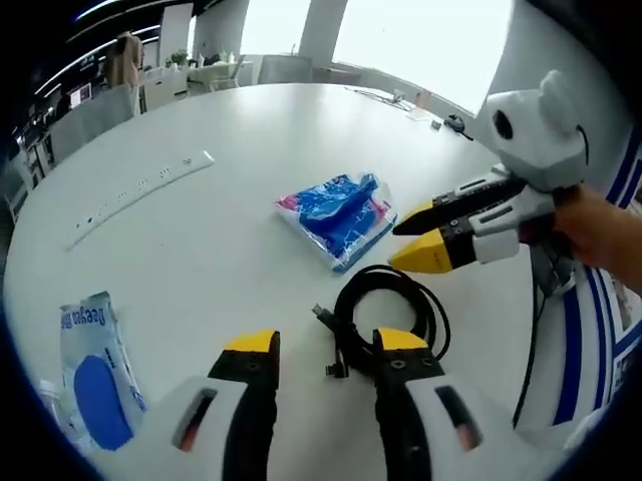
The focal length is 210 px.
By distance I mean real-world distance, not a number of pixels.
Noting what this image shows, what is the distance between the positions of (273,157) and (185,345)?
0.29 meters

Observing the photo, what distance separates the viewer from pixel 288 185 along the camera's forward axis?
27.8 centimetres

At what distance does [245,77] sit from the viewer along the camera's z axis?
2.21 meters

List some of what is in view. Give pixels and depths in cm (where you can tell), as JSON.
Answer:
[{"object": "coiled black cable", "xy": [391, 302]}, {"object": "blue wipes pack", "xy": [91, 371]}, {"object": "blue tissue packet", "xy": [340, 215], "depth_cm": 22.6}, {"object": "white power strip", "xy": [140, 190]}, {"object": "white table", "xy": [241, 130], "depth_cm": 37.5}]

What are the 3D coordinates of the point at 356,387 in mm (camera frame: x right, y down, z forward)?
(24, 118, 136)

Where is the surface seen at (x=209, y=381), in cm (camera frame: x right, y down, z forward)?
(-4.2, 5.0, 5.3)

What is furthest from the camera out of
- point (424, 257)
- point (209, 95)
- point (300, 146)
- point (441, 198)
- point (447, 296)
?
point (209, 95)

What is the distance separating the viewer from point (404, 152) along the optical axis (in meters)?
0.46

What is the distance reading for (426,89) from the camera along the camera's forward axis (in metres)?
1.52

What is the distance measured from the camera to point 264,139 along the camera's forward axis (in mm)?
360

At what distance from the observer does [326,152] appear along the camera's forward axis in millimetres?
365

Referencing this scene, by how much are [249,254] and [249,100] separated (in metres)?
0.61

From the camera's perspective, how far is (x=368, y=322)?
17.7 cm

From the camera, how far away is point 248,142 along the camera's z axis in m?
0.34

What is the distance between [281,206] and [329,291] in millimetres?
102

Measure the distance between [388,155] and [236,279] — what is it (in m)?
0.39

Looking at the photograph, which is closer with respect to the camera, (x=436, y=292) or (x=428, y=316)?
(x=428, y=316)

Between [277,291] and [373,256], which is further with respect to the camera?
[373,256]
